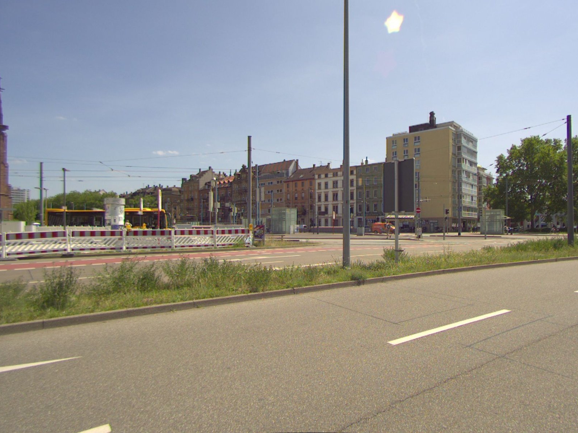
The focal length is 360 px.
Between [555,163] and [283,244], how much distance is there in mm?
69119

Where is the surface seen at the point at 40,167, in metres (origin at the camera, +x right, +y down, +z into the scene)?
(-23.62, -4.48, 35.61)

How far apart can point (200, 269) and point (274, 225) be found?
5255 centimetres

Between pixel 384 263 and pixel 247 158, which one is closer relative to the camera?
pixel 384 263

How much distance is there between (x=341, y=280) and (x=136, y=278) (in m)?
4.27

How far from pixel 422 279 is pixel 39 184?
1511 inches

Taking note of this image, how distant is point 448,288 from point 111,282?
7013 mm

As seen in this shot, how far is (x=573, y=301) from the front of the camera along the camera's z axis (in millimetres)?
6208

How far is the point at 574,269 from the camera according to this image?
10.3 m

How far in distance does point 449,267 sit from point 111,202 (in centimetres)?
1950

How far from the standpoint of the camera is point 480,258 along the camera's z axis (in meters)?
11.6

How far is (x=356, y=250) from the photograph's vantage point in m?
17.1

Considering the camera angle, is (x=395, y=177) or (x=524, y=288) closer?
(x=524, y=288)

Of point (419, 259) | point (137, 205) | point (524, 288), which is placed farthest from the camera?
point (137, 205)

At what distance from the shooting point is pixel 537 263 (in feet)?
37.7

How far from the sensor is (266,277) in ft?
22.8

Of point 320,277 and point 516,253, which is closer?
point 320,277

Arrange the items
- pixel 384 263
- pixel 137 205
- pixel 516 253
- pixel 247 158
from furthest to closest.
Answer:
pixel 137 205 > pixel 247 158 > pixel 516 253 > pixel 384 263

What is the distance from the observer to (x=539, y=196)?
71.7 m

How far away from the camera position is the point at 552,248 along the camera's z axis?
16.3 m

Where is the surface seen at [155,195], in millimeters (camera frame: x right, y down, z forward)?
(-8407, -1304, 23211)

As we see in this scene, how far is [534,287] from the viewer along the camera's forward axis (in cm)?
742

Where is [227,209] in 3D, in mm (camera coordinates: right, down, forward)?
(-5762, -676, 33990)
